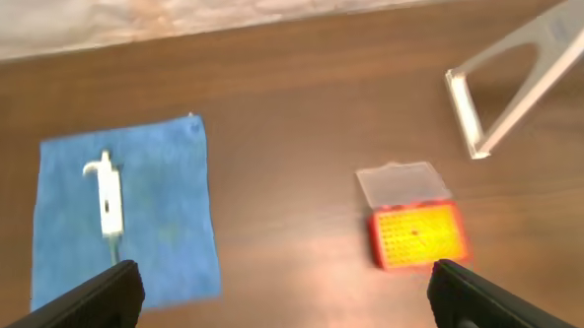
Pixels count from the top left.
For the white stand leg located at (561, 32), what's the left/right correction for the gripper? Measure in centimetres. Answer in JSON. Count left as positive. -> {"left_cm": -29.3}
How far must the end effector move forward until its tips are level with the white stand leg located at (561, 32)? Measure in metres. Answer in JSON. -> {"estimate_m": 0.327}
